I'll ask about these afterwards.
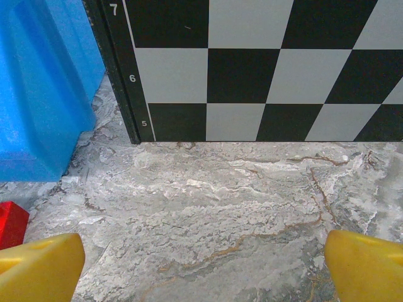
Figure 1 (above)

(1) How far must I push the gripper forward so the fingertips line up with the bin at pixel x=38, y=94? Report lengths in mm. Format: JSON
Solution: {"value_mm": 64}
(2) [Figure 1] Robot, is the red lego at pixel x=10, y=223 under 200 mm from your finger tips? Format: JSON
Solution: {"value": true}
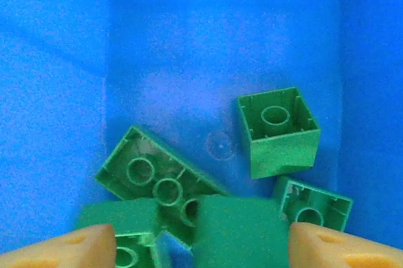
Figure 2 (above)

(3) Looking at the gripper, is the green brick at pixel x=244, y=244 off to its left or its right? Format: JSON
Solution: {"value": "right"}
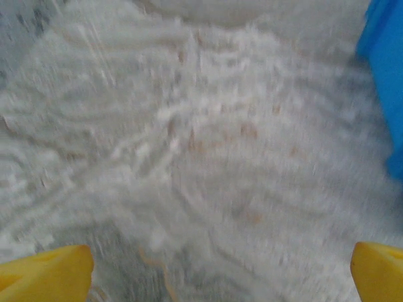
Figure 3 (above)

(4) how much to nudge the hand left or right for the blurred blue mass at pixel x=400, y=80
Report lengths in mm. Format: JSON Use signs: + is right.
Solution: {"right_mm": 137}
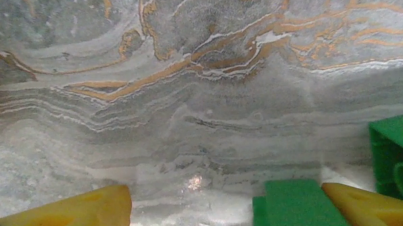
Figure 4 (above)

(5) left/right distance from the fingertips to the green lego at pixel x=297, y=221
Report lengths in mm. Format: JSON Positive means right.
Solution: {"right_mm": 20}
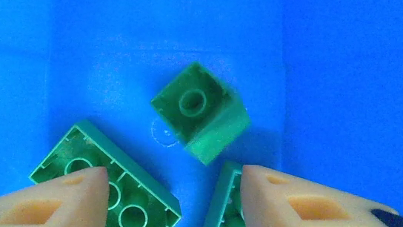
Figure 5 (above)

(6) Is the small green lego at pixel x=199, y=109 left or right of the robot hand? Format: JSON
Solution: {"value": "right"}
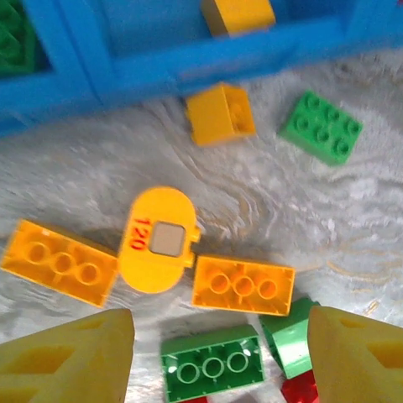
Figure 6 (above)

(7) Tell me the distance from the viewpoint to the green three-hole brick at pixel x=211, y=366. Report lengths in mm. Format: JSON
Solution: {"value_mm": 214}
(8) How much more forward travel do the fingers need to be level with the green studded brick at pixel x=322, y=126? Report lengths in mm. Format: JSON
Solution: {"value_mm": 153}
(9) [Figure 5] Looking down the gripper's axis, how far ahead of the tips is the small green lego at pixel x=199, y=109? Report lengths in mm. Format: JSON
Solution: {"value_mm": 48}
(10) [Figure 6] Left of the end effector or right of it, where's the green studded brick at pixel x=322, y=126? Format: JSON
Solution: {"value": "right"}
